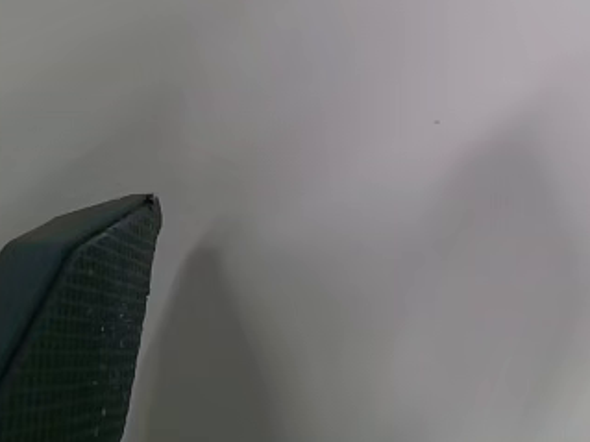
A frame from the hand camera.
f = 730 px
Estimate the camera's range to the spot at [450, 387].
0.109 m
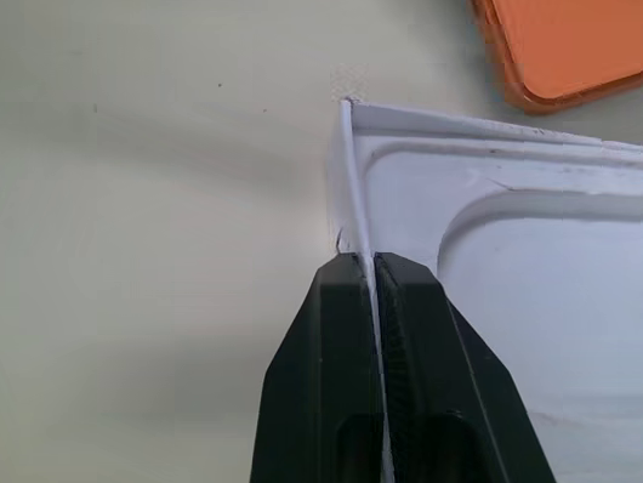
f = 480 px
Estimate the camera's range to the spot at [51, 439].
0.088 m
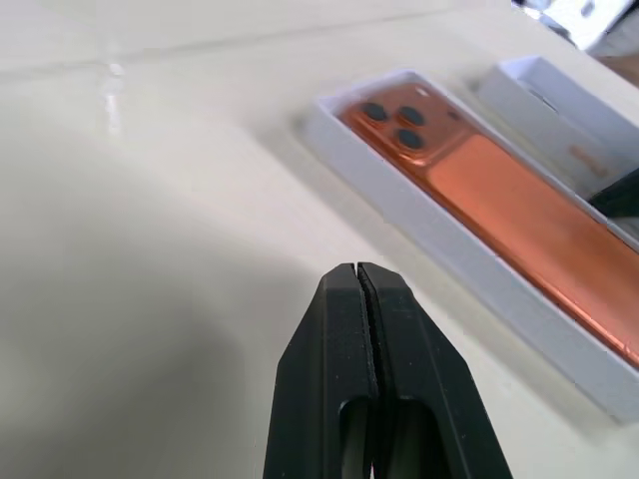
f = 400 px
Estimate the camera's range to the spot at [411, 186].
0.152 m
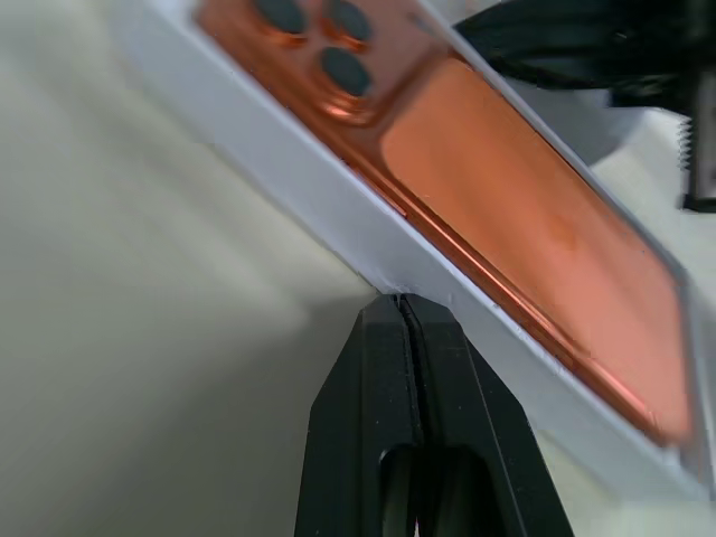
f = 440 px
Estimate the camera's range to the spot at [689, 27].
0.135 m
